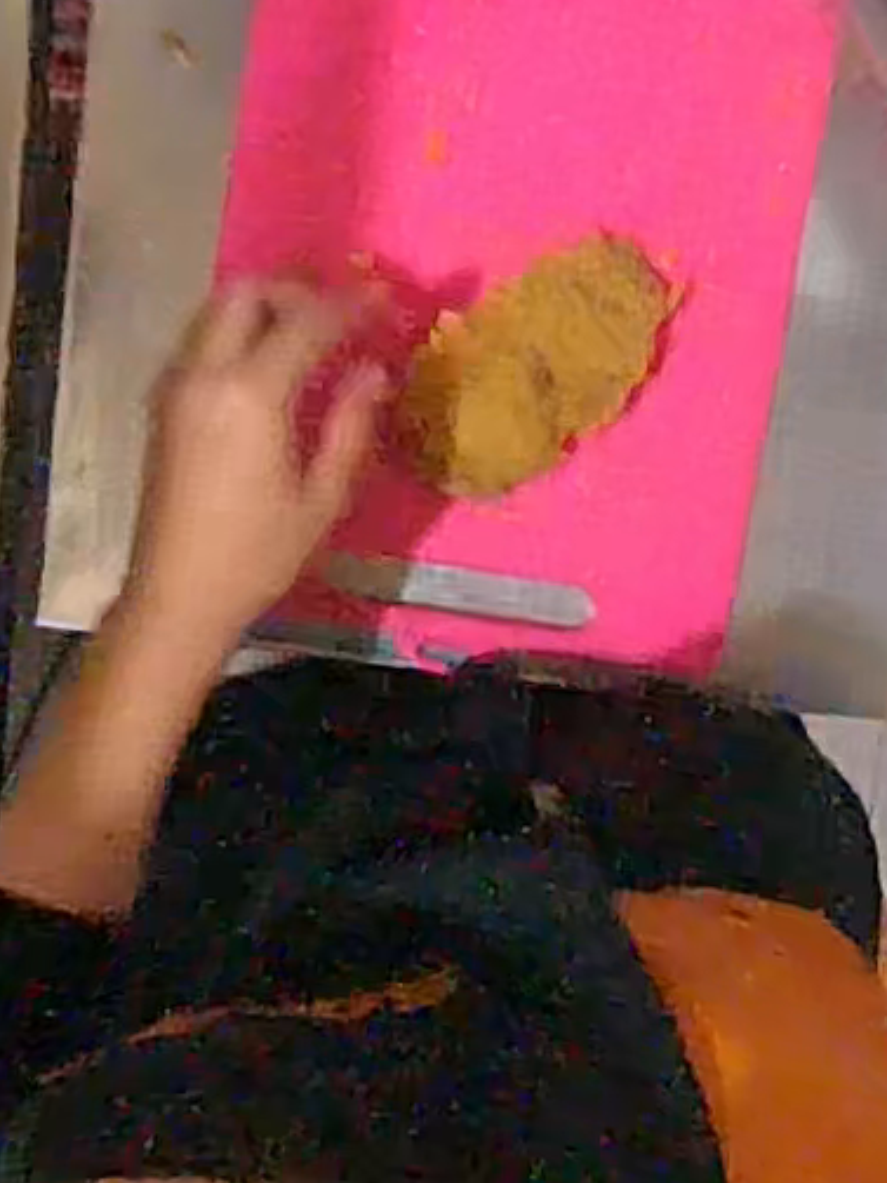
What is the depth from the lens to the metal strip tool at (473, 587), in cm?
59.2
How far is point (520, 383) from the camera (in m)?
0.55
